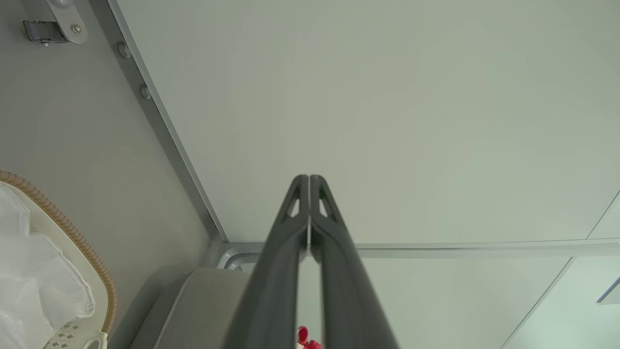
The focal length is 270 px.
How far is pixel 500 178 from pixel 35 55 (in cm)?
98.1

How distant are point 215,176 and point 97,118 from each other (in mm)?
304

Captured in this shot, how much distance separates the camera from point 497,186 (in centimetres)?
65.8

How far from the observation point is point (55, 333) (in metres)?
0.37

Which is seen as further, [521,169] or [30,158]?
[521,169]

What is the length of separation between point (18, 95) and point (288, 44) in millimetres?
463

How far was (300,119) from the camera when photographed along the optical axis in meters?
0.61

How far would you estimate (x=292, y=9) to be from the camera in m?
0.47

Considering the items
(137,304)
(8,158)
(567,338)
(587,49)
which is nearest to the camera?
(8,158)

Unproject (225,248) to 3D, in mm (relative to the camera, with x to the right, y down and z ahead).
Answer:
(-298, 260, 926)

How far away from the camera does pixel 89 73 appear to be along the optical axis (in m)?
0.50

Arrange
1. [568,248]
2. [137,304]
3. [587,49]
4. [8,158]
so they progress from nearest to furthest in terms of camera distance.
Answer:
[8,158], [587,49], [137,304], [568,248]

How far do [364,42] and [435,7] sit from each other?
5.06 inches

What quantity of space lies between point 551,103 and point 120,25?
0.90 m

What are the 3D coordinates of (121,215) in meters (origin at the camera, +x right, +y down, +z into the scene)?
(-0.421, 0.091, 0.568)

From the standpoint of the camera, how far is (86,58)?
49.3 centimetres

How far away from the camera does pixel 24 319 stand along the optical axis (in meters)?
0.33

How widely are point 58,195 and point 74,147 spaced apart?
0.312ft

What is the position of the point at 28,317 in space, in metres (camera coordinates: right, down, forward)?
(-0.398, 0.205, 0.338)

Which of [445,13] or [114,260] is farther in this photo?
[114,260]

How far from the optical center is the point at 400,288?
0.94 meters

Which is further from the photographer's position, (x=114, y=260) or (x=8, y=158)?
(x=114, y=260)

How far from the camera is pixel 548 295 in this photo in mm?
882
